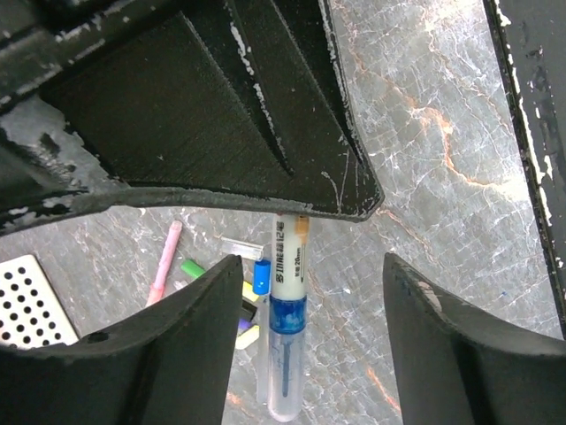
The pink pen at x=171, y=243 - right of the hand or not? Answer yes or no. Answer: no
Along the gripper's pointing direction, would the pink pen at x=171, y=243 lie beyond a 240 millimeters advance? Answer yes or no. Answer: no
